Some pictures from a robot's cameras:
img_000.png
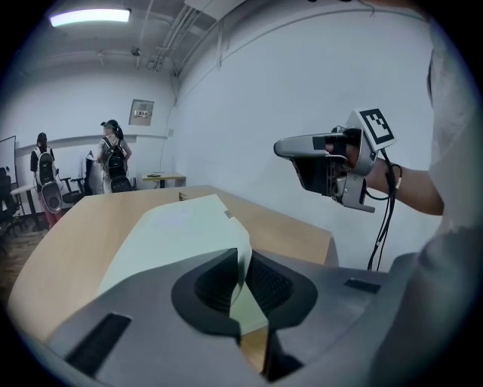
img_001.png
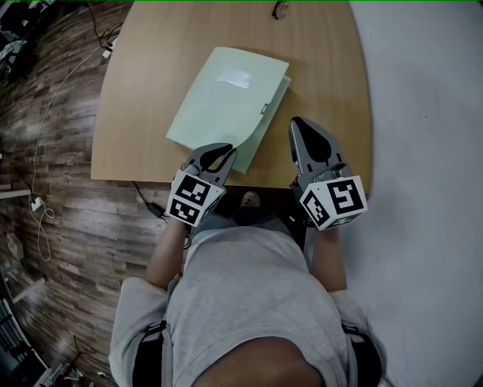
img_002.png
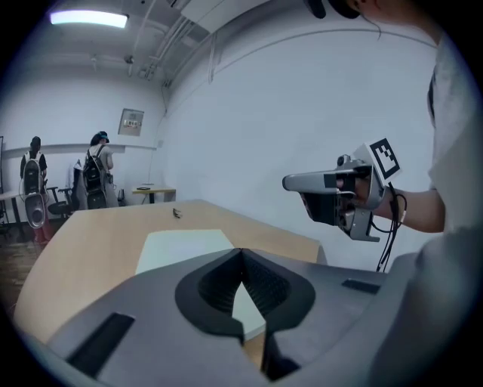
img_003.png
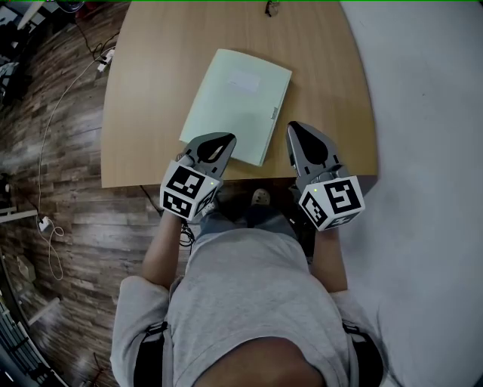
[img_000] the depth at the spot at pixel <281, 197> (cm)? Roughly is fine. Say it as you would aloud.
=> Sixty centimetres.
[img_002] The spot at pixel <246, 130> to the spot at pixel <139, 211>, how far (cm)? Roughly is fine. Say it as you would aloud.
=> Ninety-one centimetres.
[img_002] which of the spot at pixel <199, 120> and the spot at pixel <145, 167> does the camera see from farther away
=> The spot at pixel <145, 167>.
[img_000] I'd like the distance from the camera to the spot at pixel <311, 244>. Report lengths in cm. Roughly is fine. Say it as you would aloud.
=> Thirty-four centimetres.
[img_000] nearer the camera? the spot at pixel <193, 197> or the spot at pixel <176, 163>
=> The spot at pixel <193, 197>.
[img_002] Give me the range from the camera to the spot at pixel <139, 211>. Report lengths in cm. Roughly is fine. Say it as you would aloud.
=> Sixty centimetres.
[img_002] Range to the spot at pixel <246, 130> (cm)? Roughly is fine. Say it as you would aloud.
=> Seventy-four centimetres.
